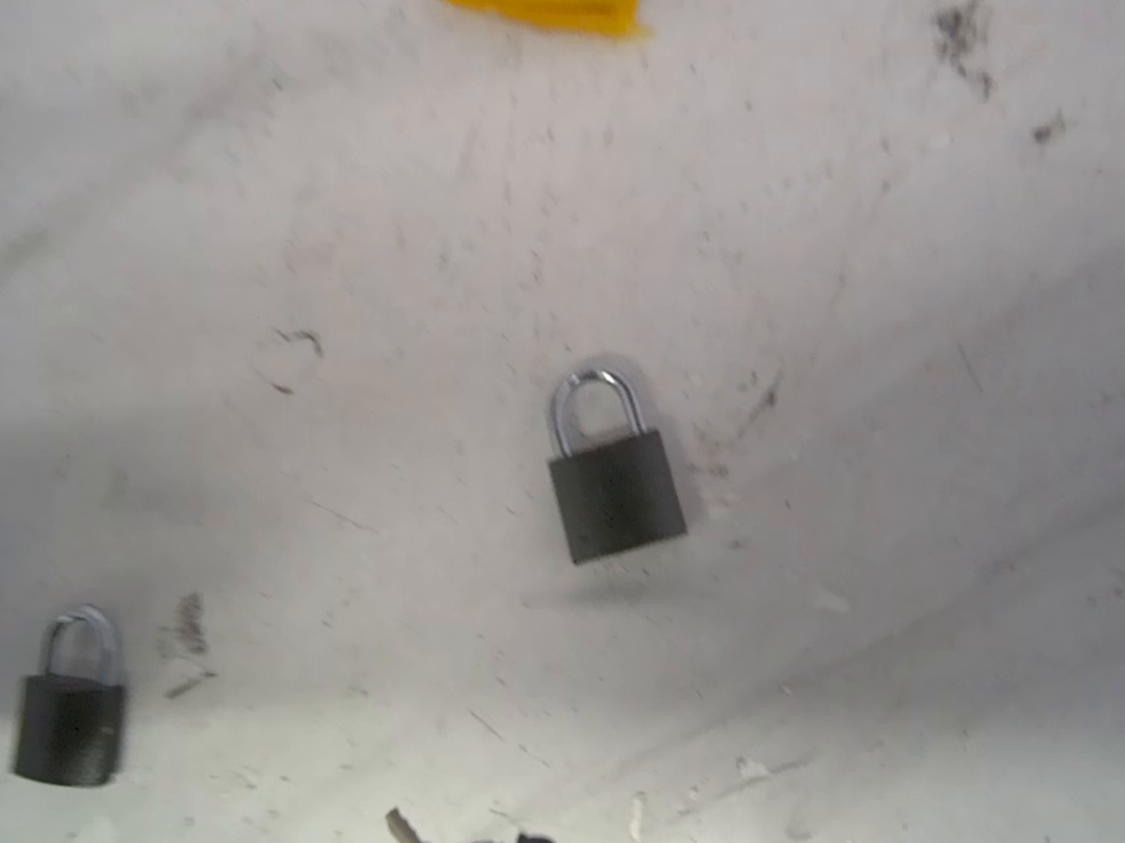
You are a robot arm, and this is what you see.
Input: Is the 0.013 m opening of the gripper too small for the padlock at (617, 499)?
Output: yes
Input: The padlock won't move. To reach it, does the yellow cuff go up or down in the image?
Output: down
